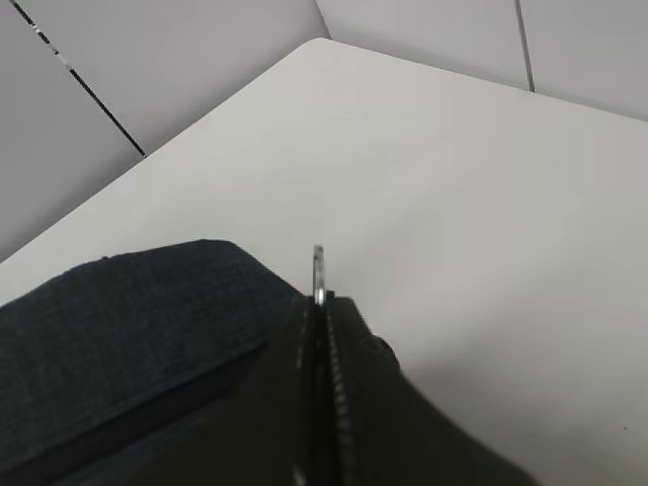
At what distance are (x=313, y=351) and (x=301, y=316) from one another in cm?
1.3

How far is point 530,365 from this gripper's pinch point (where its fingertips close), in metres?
0.209

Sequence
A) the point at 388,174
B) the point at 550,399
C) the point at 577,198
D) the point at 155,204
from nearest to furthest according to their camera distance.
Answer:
the point at 550,399 → the point at 577,198 → the point at 388,174 → the point at 155,204

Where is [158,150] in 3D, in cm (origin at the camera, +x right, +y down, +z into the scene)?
(-24.6, -10.8, 73.1)

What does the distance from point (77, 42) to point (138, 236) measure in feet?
0.864

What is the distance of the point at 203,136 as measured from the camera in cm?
70.3

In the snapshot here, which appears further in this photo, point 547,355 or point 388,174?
point 388,174

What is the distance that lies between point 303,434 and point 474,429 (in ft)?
0.785

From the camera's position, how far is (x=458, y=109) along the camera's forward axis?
1.592 feet

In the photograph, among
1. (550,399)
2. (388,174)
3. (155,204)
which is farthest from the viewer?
(155,204)

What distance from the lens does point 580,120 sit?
0.404 meters

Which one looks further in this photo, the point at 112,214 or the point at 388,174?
the point at 112,214

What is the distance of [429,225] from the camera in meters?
0.396

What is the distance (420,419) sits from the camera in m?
0.070

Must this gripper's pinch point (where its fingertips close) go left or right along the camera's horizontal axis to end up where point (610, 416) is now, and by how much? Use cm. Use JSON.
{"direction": "right", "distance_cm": 14.3}

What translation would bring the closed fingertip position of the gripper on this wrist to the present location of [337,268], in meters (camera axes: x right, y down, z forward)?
(0.010, 0.011, 0.285)

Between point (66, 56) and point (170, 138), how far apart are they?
16.9 cm

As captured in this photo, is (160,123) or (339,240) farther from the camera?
(160,123)

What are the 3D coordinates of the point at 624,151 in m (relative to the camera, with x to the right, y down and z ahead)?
(0.216, -0.053, 0.364)

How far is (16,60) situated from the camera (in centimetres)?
60.2

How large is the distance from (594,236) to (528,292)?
59mm

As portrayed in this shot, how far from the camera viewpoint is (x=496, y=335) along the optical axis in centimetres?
30.7

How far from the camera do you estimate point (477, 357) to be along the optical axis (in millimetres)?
302

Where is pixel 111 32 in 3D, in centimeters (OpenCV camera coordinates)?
(-27.3, -24.4, 63.9)

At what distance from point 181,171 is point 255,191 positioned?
6.48 inches

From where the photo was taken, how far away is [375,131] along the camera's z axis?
0.521 metres

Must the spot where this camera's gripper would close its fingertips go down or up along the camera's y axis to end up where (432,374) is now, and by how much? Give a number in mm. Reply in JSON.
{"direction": "down", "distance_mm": 67}
